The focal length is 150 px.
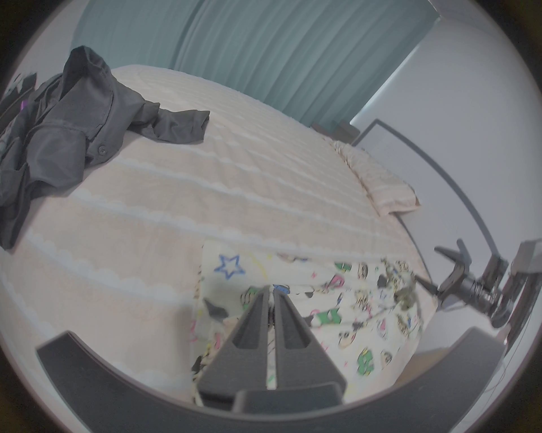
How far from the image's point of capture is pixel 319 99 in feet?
3.789

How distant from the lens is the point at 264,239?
19.3 centimetres

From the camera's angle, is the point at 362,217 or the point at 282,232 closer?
the point at 282,232

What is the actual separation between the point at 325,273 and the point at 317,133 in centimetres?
120.6

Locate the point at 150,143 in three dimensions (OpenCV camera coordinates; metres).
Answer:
(-0.206, -0.126, 0.190)

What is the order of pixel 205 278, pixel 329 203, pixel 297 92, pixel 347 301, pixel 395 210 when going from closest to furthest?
pixel 205 278
pixel 347 301
pixel 329 203
pixel 395 210
pixel 297 92

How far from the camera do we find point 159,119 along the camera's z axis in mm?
209

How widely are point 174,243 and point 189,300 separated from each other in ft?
0.196

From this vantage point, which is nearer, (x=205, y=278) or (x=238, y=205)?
(x=205, y=278)

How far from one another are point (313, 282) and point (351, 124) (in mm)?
1789

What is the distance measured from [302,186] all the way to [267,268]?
0.253 meters

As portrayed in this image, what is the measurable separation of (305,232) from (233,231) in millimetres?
124

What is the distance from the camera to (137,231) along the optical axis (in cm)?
11.9

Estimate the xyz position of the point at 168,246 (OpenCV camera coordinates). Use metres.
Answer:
(-0.104, 0.030, 0.129)

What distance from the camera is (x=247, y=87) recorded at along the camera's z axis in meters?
0.992

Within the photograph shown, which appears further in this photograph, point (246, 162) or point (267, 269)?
point (246, 162)

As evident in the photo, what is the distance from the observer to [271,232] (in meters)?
0.207

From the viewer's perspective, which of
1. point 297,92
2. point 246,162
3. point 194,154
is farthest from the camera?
point 297,92

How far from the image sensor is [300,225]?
249mm

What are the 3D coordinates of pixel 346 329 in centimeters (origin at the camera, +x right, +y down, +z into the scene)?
(10.0, 14.7, 14.8)

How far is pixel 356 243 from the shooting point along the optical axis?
31.4 cm

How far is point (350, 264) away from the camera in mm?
244

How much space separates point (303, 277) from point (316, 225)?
13.8 centimetres
